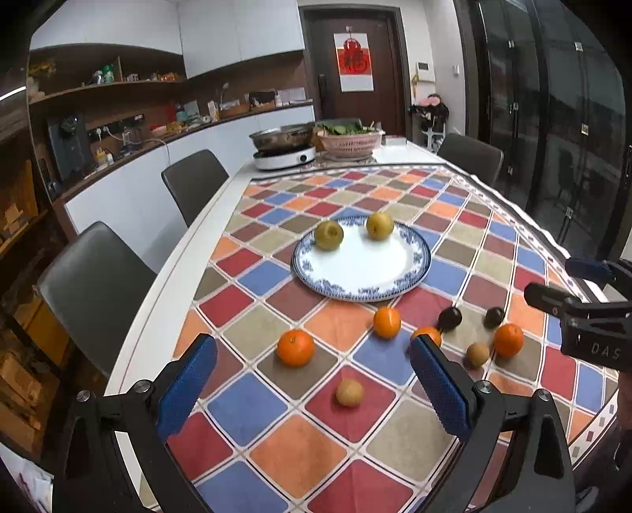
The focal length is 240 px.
**In the real world, how wide is the tan fruit near [380, 225], in inches? Answer in a sentence.**
A grasp on the tan fruit near [380, 225] requires a jaw opening of about 1.9 inches.

**For the blue-rimmed white plate near [365, 269] and the woven basket near [345, 146], which is farther from the camera? Answer in a sentence.**
Comparing the woven basket near [345, 146] and the blue-rimmed white plate near [365, 269], the more distant object is the woven basket.

**closer one? the tan fruit near [380, 225] / the steel pot near [286, 137]
Answer in a sentence.**
Comparing the tan fruit near [380, 225] and the steel pot near [286, 137], the smaller distance from the camera belongs to the tan fruit.

